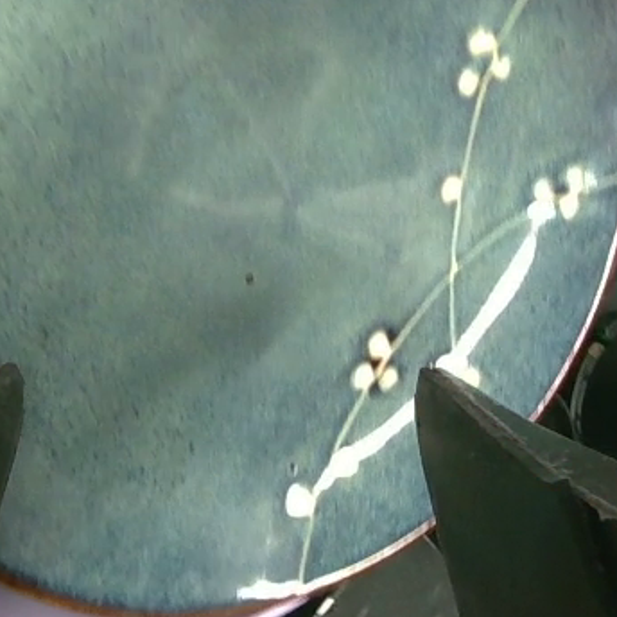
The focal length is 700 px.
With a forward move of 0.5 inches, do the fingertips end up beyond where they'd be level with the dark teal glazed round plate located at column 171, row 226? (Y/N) N
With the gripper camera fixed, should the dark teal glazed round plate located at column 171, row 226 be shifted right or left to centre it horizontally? right
